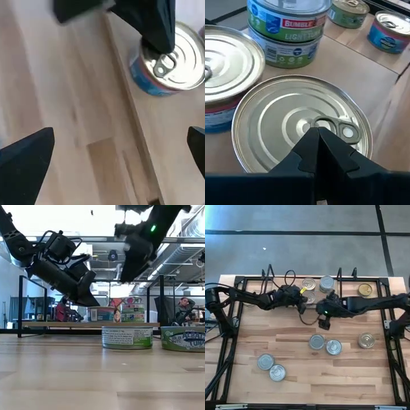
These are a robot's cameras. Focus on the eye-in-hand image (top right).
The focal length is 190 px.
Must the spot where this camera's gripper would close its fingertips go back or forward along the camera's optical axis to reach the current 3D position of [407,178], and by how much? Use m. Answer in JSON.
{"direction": "back", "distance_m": 0.074}

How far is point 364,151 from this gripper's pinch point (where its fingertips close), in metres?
0.03

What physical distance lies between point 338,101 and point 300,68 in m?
0.09

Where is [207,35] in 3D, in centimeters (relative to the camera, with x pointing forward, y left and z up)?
(14.5, 8.0, 5.4)

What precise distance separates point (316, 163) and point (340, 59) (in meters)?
0.19

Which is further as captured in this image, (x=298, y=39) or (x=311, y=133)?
(x=298, y=39)

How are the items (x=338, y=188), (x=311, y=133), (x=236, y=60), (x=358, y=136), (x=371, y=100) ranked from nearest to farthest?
(x=338, y=188)
(x=311, y=133)
(x=358, y=136)
(x=236, y=60)
(x=371, y=100)

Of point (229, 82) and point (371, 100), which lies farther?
point (371, 100)

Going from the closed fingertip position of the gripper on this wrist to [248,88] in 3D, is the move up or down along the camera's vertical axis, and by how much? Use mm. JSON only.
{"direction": "up", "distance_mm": 30}

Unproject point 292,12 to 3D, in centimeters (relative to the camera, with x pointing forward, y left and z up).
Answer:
(16.3, 1.3, 7.9)

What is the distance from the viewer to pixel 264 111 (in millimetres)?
116

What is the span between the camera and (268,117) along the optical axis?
0.11 metres

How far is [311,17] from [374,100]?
10.9 cm

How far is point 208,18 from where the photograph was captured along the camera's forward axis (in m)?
1.77

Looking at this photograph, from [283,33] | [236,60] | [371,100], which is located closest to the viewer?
[236,60]

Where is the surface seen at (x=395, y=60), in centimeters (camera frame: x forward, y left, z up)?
(34.8, -16.4, 7.8)

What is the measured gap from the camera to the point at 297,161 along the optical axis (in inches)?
2.53

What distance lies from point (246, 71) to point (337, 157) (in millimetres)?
95

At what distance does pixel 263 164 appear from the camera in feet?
0.32

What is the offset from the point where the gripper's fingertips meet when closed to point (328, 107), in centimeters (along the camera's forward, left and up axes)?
(1.9, -0.7, 1.7)

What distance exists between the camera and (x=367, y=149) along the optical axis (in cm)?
11.4

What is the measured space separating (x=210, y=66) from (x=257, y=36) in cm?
7.6

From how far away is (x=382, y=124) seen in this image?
243 millimetres

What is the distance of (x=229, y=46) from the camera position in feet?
0.47

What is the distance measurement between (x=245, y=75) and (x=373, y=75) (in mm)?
162

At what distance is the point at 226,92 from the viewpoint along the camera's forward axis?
0.387 feet

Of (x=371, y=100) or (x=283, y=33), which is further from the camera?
(x=371, y=100)
